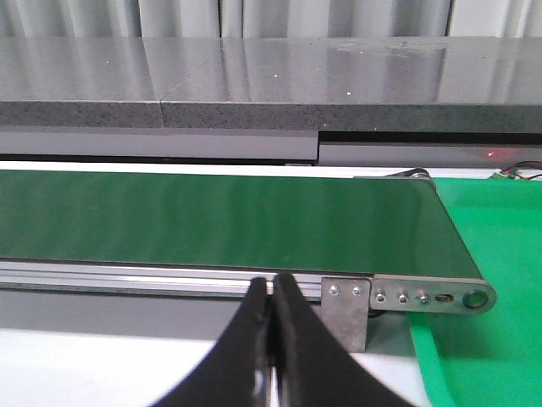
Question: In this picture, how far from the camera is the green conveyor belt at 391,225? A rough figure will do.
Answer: 0.35 m

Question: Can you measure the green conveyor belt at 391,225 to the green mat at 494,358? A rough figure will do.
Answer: 0.12 m

